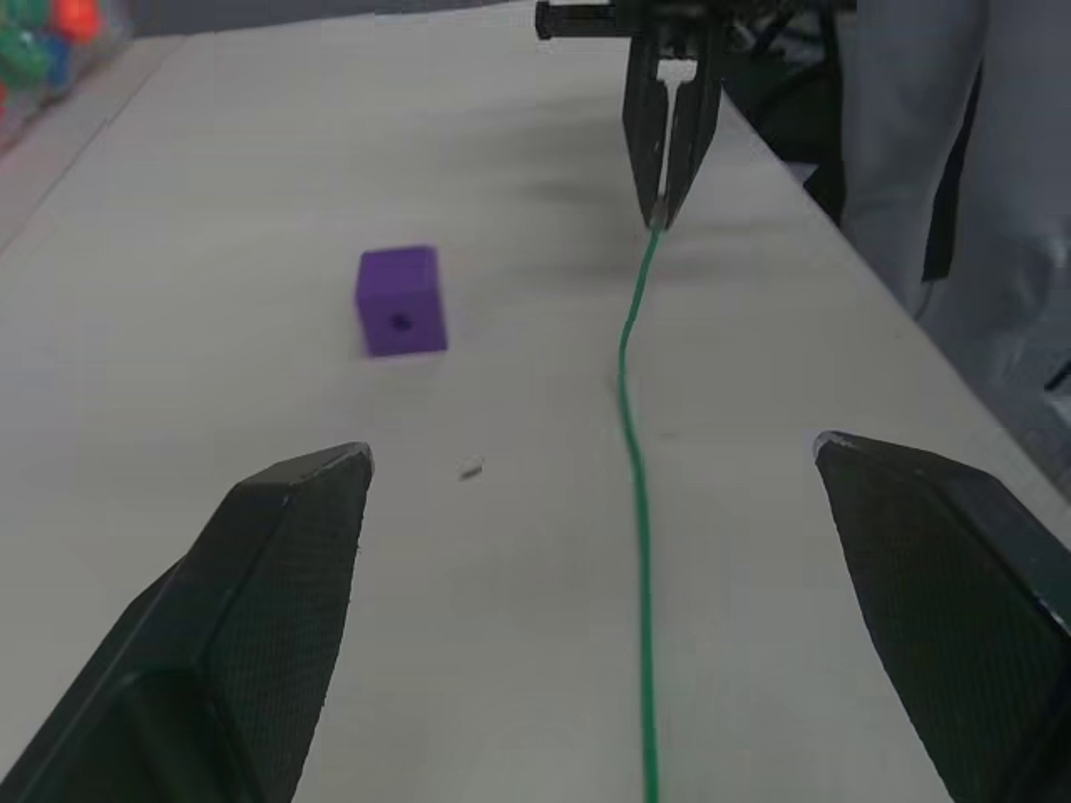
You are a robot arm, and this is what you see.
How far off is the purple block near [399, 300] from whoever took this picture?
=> I'd estimate 24.3 centimeters.
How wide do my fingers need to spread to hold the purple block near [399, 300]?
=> About 3.1 centimeters.
